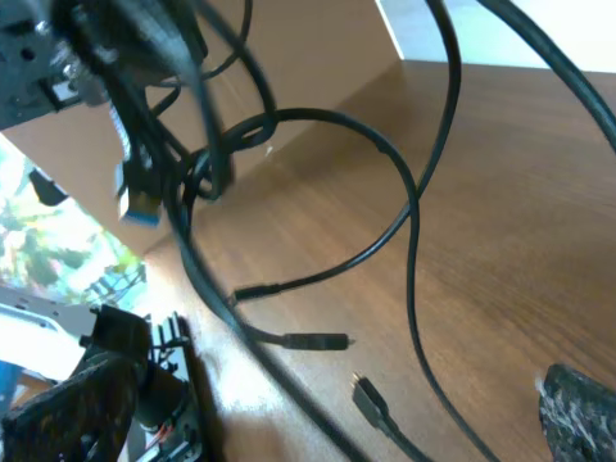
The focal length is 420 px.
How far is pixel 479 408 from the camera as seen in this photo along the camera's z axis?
352mm

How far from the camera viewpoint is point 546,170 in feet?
1.688

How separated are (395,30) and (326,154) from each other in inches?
15.78

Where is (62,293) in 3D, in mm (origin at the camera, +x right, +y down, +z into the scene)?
(-1450, 369, 2579)

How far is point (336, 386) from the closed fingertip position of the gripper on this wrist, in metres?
0.380

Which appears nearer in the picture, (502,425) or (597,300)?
(502,425)

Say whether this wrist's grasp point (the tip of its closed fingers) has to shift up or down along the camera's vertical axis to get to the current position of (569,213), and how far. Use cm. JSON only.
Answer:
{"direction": "up", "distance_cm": 5.4}

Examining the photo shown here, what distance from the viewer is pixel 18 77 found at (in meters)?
0.262

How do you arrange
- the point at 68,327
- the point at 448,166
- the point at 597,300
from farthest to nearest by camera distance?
the point at 448,166 > the point at 68,327 > the point at 597,300

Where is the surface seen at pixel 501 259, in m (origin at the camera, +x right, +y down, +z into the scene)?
(0.218, 0.032, 0.452)

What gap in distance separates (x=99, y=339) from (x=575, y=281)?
1.585 feet

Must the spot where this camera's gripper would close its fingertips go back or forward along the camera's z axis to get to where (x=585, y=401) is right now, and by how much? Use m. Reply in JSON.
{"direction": "back", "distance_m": 0.020}

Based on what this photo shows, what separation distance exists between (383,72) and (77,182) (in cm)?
75.7

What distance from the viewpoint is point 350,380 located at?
44.6 cm

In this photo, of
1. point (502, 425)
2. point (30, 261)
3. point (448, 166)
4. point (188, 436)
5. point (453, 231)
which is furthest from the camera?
point (30, 261)

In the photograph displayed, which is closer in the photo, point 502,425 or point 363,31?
point 502,425

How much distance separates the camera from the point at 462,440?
341mm

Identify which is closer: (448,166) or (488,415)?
(488,415)

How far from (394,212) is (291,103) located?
503 millimetres

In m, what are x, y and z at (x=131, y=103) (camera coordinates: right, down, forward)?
(-0.082, -0.060, 0.202)

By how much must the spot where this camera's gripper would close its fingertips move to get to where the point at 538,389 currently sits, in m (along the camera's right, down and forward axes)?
(0.188, 0.100, 0.242)

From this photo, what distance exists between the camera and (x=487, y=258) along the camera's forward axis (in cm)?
46.5

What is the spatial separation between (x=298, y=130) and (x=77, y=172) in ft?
1.613

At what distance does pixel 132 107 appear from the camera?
202 millimetres

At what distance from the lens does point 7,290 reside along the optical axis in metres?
0.430

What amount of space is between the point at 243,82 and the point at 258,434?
0.741 meters

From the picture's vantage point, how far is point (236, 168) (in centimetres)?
102.5
